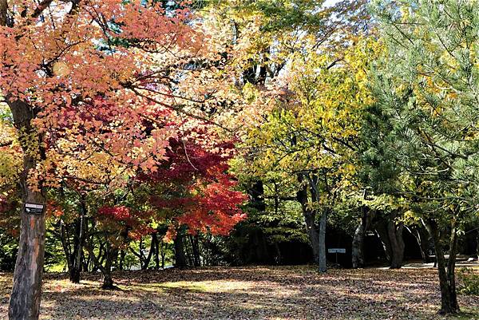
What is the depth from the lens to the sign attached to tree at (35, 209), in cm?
672.3
